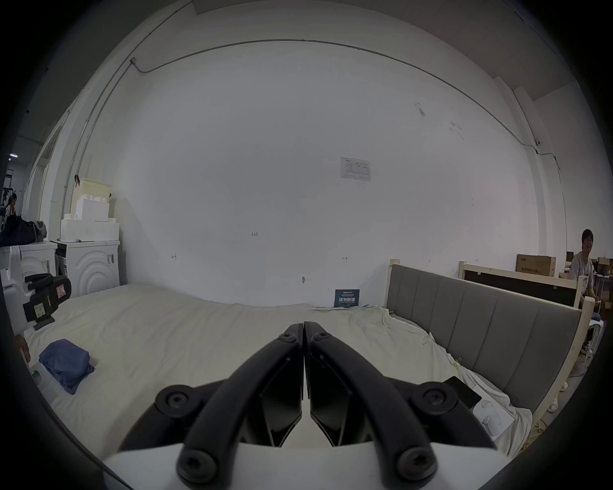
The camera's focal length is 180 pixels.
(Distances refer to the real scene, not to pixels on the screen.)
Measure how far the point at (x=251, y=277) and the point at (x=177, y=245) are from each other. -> approximately 635 millimeters
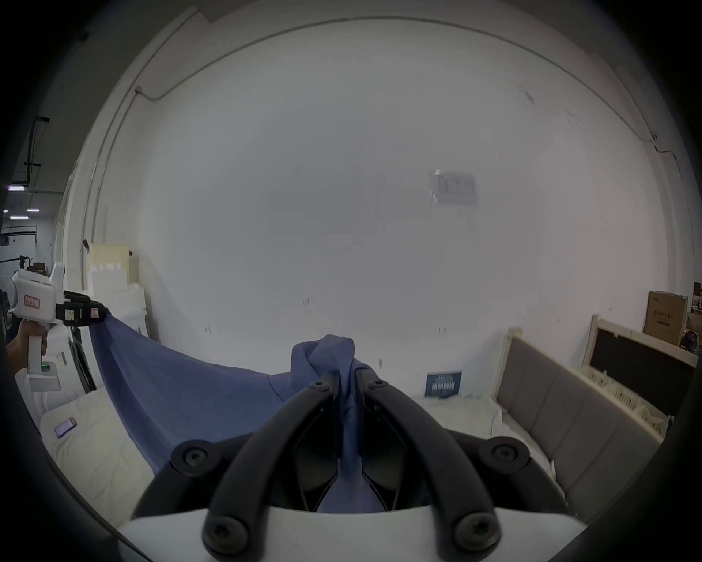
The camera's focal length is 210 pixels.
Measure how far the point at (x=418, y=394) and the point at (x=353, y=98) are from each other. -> approximately 1526 millimeters
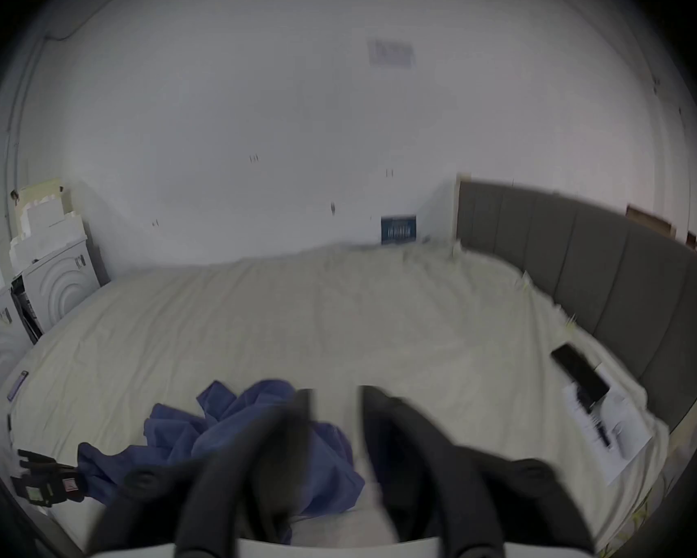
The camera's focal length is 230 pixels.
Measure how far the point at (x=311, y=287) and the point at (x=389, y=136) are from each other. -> approximately 780 millimeters
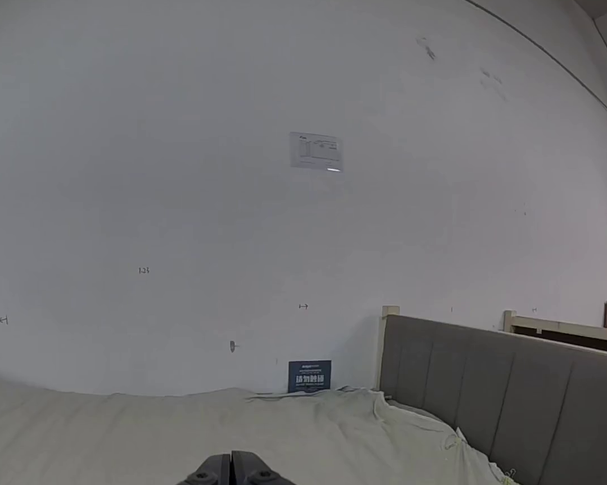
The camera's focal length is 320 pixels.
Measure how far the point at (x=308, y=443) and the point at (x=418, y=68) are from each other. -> approximately 1827 millimeters
